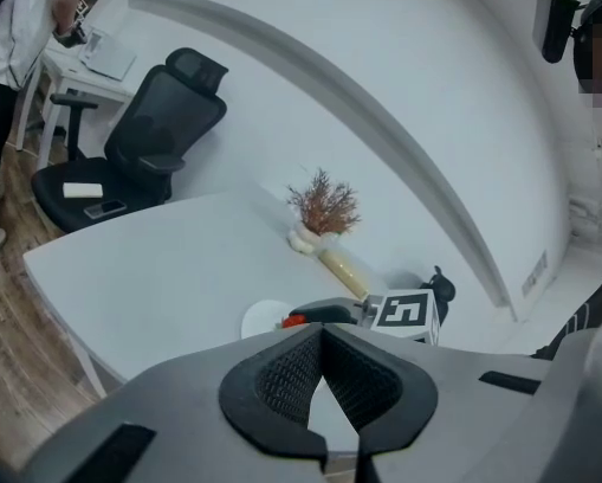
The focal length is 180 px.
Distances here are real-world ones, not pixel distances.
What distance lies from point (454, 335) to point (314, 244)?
2105mm

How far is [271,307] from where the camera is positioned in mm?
277

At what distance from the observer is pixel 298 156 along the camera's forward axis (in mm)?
922

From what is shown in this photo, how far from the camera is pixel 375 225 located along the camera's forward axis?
1.043m

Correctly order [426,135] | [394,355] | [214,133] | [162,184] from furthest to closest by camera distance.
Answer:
1. [214,133]
2. [426,135]
3. [162,184]
4. [394,355]

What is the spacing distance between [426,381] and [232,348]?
3.13 inches

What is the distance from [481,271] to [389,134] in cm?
144.0

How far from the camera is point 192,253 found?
0.265 metres

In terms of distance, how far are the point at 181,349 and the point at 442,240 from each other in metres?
1.454

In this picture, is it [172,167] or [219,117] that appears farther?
[219,117]

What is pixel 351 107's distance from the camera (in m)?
0.817

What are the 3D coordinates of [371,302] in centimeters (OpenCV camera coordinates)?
(8.5, 7.5, 20.1)

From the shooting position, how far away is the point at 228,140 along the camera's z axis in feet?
2.935

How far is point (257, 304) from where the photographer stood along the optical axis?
26.0cm

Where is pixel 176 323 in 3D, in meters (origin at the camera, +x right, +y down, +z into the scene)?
(-0.137, 0.090, 0.167)

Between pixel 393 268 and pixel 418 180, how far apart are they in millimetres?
610

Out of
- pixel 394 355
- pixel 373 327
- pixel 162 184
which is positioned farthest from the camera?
pixel 162 184

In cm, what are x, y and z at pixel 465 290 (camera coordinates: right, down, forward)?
(146.3, 45.5, 120.4)

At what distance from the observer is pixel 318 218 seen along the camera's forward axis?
1.763 ft

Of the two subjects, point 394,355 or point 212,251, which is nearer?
point 394,355

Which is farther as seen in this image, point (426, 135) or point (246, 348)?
point (426, 135)

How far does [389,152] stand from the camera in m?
0.889

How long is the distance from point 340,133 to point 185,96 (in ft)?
2.707
